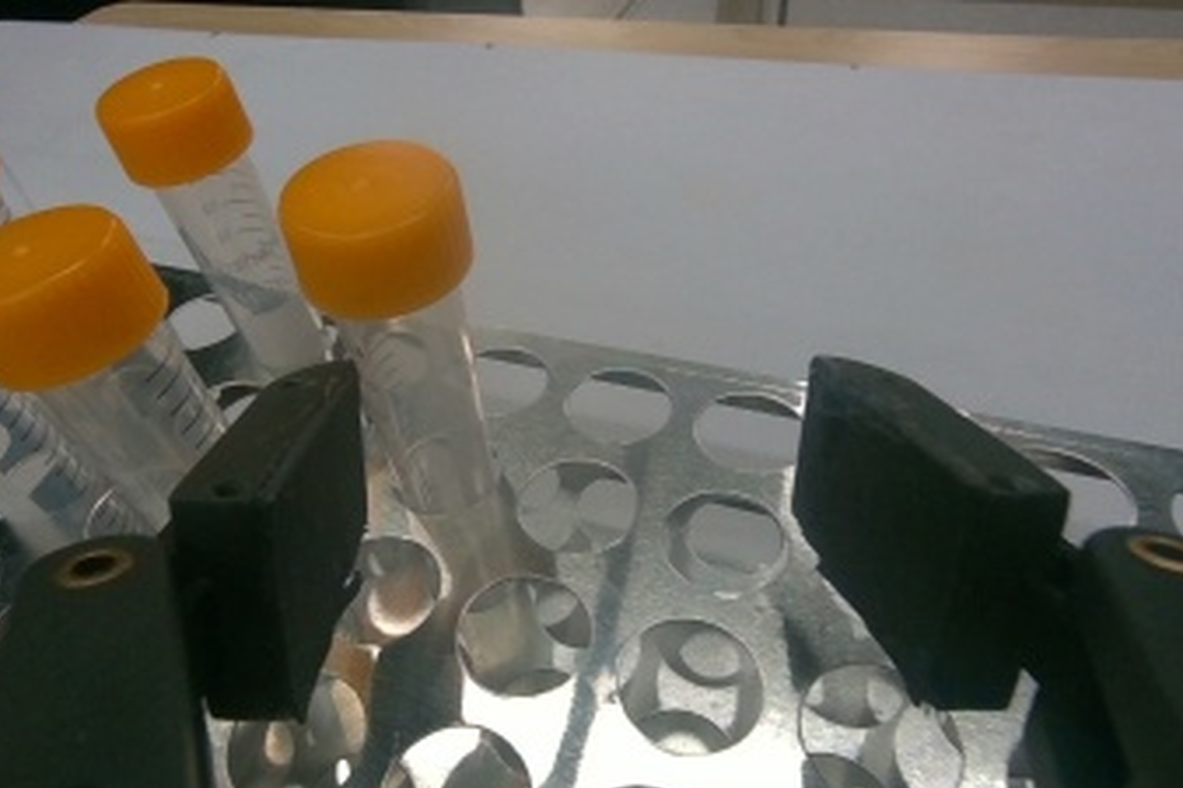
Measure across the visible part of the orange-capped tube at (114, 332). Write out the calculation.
Physical size ~ 1.9 cm
Edge pixels: (43, 404), (162, 285)
Size in pixels = sqrt((162 - 43)**2 + (404 - 285)**2) = 168 px
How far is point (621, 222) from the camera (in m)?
0.308
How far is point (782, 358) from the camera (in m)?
0.245
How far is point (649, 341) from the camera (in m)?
0.257
